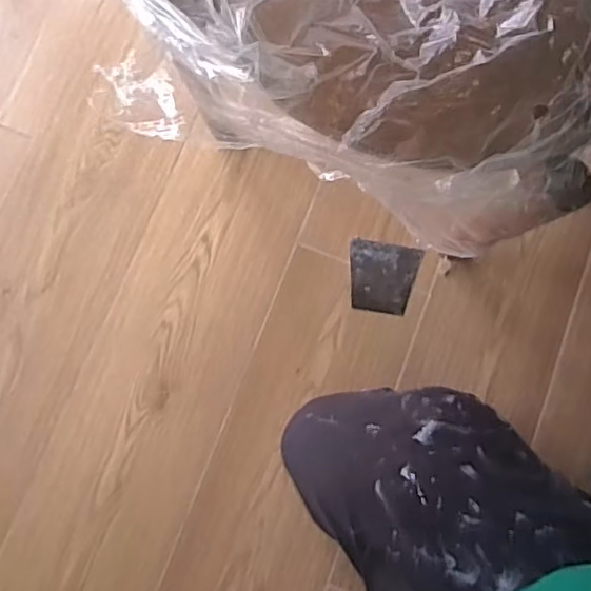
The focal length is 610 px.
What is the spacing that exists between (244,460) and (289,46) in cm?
62.1

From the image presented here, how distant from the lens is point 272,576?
0.868m

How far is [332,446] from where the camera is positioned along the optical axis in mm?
723

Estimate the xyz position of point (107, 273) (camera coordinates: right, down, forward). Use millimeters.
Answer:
(-256, -39, 880)

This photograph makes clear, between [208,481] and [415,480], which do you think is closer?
[415,480]

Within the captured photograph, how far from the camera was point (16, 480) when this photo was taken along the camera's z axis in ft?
2.870

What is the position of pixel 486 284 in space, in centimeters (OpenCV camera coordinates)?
(28.0, -2.1, 87.7)

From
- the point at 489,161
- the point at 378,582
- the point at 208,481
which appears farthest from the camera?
the point at 208,481

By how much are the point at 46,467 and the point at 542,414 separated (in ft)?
2.204

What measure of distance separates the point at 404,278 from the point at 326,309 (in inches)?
4.71

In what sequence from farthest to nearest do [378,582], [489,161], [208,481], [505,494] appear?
[208,481] > [378,582] > [505,494] > [489,161]

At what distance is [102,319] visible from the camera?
882mm

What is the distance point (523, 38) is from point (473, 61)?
3.9 centimetres

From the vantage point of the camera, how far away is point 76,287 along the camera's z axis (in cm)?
88.3

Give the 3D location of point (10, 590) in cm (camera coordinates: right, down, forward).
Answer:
(-35.5, 36.2, 87.4)

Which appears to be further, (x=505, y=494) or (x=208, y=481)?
(x=208, y=481)

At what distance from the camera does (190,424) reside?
0.876 metres

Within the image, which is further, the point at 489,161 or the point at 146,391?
the point at 146,391

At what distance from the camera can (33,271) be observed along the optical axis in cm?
88.5

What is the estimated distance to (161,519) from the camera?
0.870 meters

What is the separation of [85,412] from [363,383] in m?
0.378

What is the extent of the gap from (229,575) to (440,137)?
67.0 centimetres

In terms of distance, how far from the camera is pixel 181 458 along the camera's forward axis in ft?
2.866
